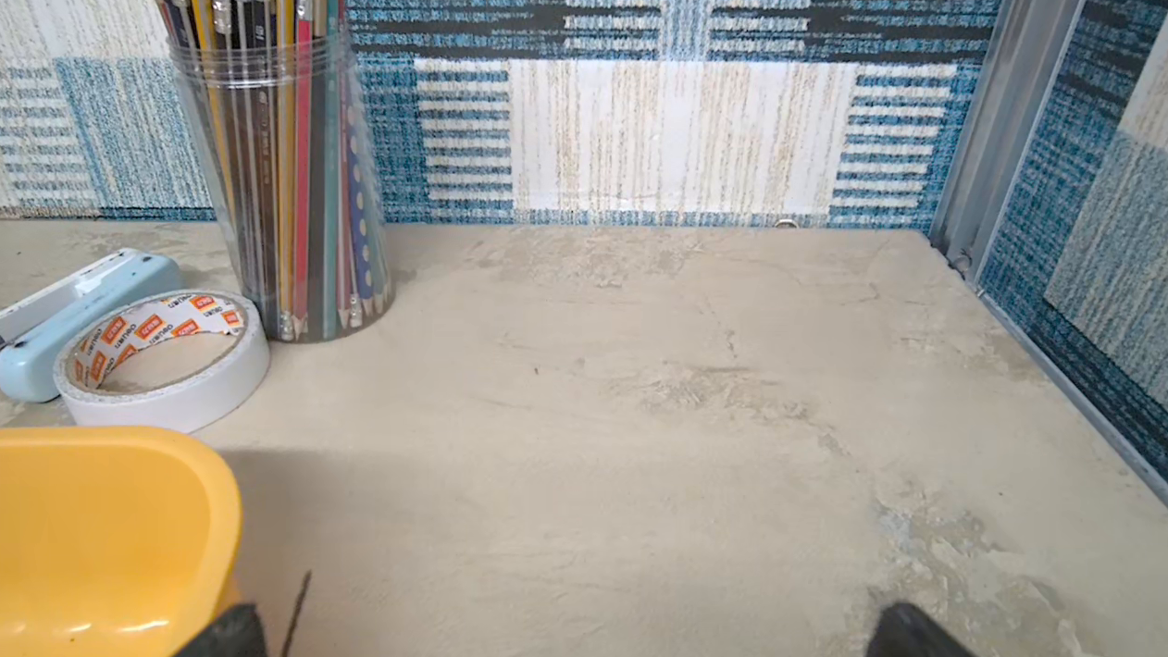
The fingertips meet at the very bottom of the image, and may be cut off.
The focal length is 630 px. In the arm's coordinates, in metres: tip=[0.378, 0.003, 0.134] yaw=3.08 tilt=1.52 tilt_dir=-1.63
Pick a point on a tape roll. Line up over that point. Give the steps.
Tape roll: pixel (203, 397)
Going straight down, the gripper lands: below the image
Offset right in the image: about -0.177 m
Offset up in the image: about 0.175 m
Image right, in the arm's axes = (cos(yaw), sin(yaw)) = (cos(3.08), sin(3.08)) = (-0.998, 0.062)
Image up, in the arm's axes = (-sin(yaw), cos(yaw)) = (-0.062, -0.998)
Move = offset right * image right + offset up * image up = -0.177 * (-0.998, 0.062) + 0.175 * (-0.062, -0.998) = (0.166, -0.186) m
Goal = tip + move = (0.378, 0.003) + (0.166, -0.186) = (0.544, -0.183) m
Length of the move = sqrt(0.166^2 + (-0.186)^2) = 0.249 m
Already lined up (within 0.02 m)? 0.249 >= 0.02, so no
